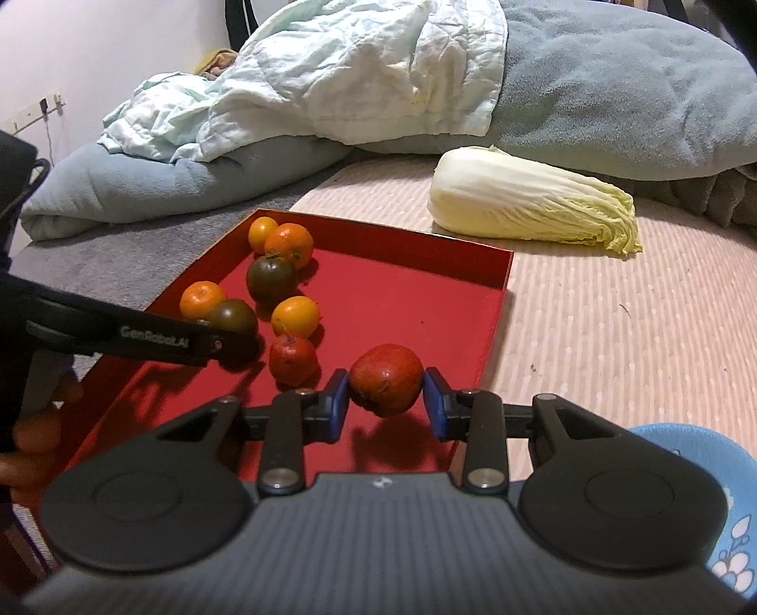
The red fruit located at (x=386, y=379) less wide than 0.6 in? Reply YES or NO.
NO
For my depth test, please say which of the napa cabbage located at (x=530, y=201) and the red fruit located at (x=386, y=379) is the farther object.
the napa cabbage
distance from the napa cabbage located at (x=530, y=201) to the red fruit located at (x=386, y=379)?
21.3 cm
